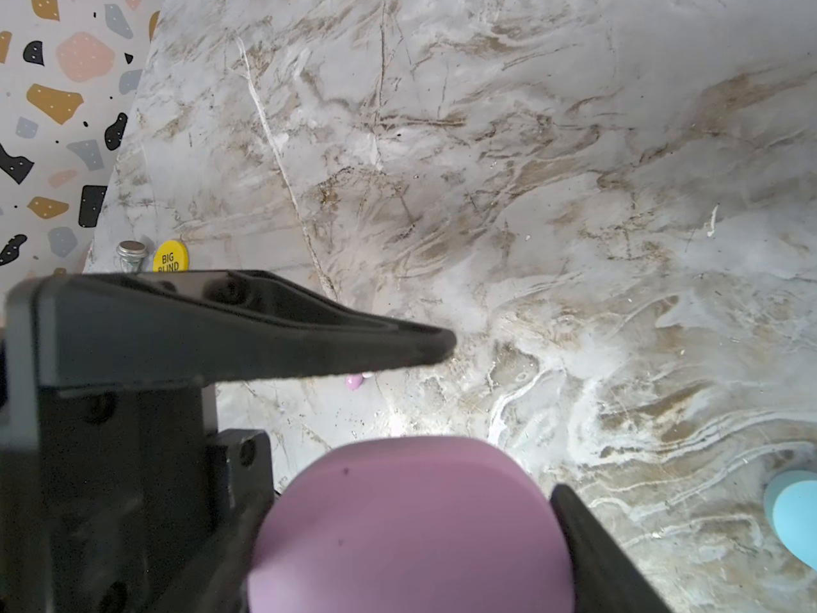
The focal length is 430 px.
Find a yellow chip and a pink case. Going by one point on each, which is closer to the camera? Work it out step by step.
Yellow chip: at (169, 257), depth ~ 46.6 cm
Pink case: at (405, 548), depth ~ 7.5 cm
Compare the depths: 7.5 < 46.6
Closer: pink case
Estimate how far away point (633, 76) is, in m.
0.290
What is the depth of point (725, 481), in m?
0.247
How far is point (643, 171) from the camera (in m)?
0.282
